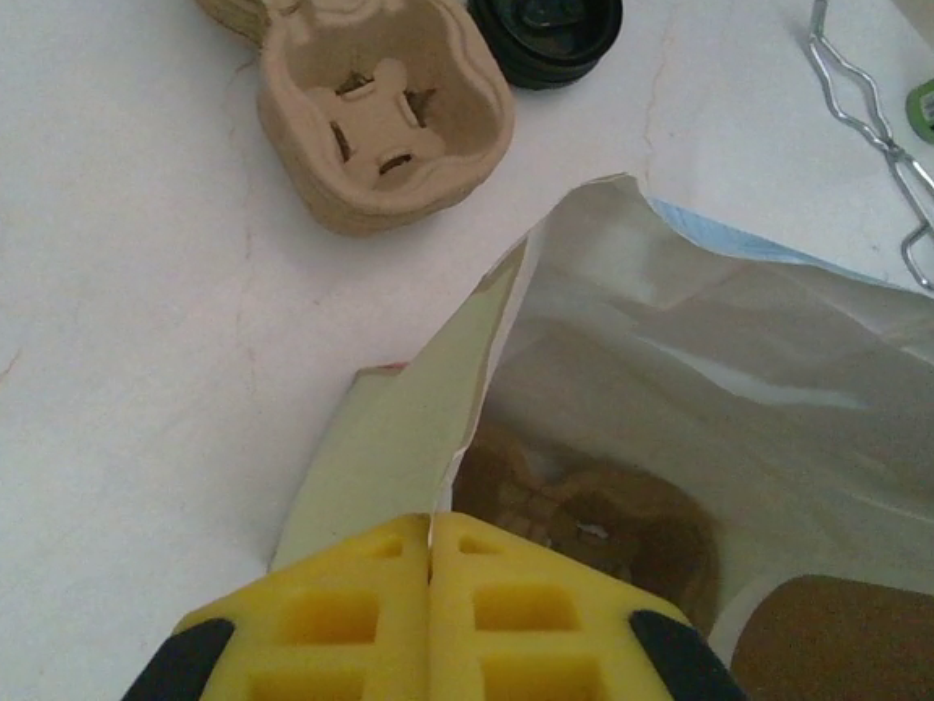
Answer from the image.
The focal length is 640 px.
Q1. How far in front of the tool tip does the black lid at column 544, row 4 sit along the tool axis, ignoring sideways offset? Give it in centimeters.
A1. Close to 35.7 centimeters.

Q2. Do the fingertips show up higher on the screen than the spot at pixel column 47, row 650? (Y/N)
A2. Y.

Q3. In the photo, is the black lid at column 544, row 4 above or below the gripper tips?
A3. The black lid at column 544, row 4 appears above the gripper tips in the photo.

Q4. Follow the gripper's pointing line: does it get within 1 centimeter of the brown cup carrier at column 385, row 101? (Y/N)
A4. N

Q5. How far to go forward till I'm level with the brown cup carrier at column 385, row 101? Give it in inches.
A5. Something like 10.8 inches.

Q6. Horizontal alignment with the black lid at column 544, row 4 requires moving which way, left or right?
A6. I'd say right.

